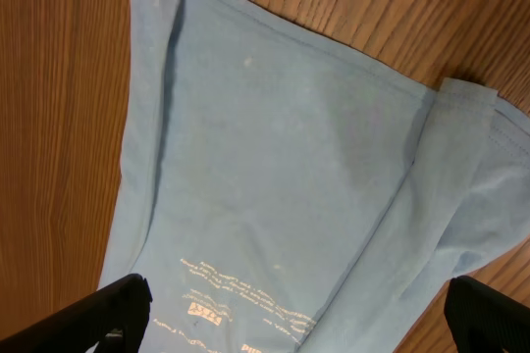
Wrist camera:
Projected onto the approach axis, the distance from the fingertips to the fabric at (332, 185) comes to 0.156m.
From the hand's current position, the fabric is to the right.
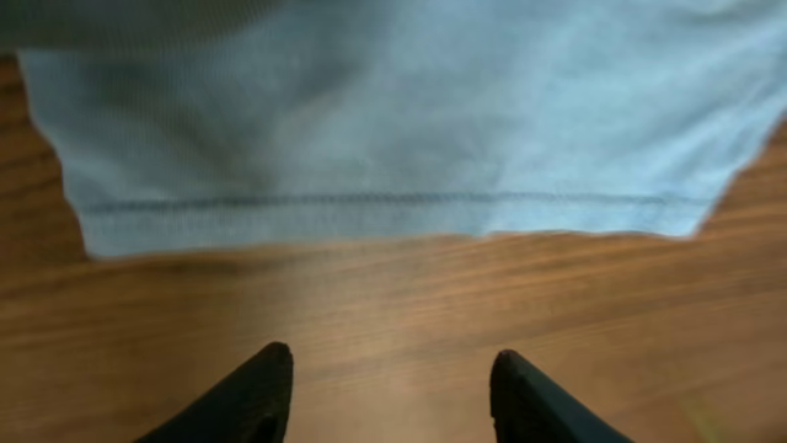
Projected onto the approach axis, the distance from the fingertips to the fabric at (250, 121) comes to 0.030m.
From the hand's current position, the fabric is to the left.
